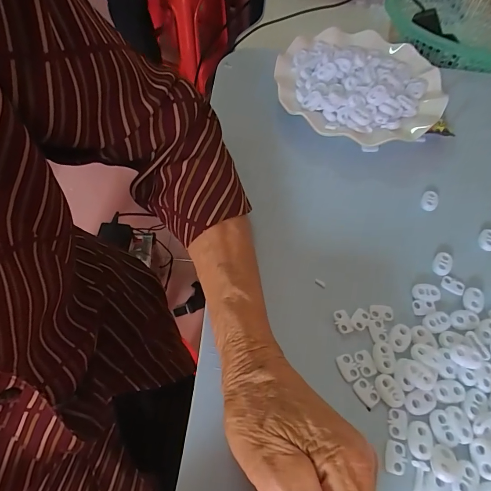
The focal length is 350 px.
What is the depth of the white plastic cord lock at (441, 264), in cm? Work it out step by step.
Edge pixels: (442, 251), (442, 276)
Actual span: about 2.1 cm
Span in pixels = 276 - 251 = 25 px
Depth = focal length * actual span / span in pixels = 350 * 2.1 / 25 = 29.4 cm
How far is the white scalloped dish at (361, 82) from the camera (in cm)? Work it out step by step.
Edge pixels: (277, 56), (442, 117)
Actual span: about 19.3 cm
Span in pixels = sqrt((442 - 277)^2 + (117 - 56)^2) = 176 px
Depth = focal length * actual span / span in pixels = 350 * 19.3 / 176 = 38.4 cm
